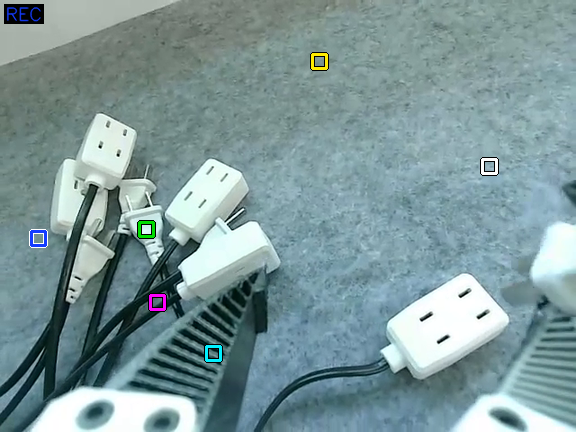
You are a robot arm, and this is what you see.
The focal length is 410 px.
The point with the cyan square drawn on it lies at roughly 0.097 m from the camera.
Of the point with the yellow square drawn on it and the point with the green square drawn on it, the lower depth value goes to the point with the green square drawn on it.
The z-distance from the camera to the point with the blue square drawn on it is 0.310 m.
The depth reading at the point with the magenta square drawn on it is 0.261 m.
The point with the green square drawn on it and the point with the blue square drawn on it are 0.100 m apart.
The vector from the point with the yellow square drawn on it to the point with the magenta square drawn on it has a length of 0.242 m.
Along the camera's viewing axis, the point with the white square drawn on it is 0.284 m out.
